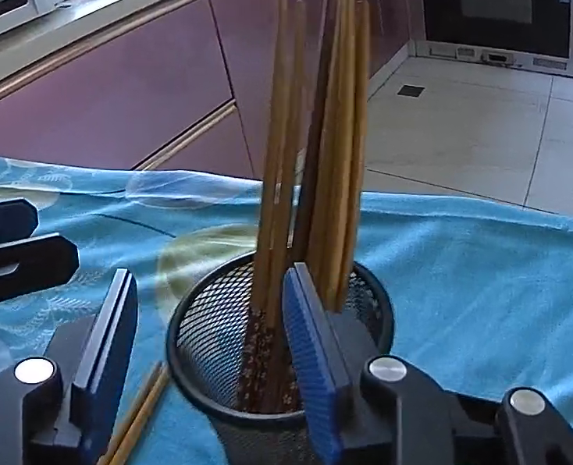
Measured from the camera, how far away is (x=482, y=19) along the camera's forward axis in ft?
6.57

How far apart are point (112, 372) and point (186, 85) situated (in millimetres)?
1105

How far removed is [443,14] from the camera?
2093 millimetres

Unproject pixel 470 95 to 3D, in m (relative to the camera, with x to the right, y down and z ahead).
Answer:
(0.827, -0.568, 1.948)

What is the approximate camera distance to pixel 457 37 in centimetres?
213.7

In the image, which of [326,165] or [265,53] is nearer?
[326,165]

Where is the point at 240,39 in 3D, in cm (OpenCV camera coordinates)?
(-11.7, -51.9, 121.8)

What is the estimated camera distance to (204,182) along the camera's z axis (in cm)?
41.9

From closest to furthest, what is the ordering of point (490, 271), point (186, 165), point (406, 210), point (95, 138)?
1. point (490, 271)
2. point (406, 210)
3. point (95, 138)
4. point (186, 165)

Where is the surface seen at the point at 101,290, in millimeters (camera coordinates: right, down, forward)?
(-140, 47, 347)

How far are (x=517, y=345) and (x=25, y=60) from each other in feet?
2.86

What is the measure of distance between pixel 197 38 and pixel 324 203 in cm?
102.9

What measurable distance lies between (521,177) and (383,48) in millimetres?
911

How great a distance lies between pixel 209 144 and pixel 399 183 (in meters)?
0.68

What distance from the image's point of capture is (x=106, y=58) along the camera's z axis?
0.89 m

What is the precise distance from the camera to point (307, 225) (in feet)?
0.68

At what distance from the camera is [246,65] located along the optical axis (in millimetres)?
1271

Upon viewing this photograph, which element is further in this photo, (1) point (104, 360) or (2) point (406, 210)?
(2) point (406, 210)

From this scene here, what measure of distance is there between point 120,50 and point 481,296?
2.901 ft

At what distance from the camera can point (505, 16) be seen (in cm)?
192.5

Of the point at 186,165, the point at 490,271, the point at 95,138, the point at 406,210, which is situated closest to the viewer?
the point at 490,271

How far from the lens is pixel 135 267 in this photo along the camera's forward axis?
36.2cm

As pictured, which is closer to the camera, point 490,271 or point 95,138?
point 490,271
